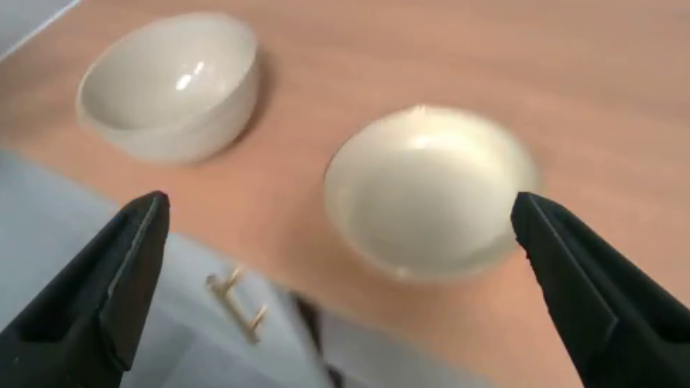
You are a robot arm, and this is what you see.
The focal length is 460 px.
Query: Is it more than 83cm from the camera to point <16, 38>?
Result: No
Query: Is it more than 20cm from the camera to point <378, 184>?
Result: Yes
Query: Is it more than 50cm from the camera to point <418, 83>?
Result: No
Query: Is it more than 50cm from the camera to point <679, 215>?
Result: No
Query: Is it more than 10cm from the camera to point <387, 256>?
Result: Yes
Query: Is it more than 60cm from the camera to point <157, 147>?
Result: No
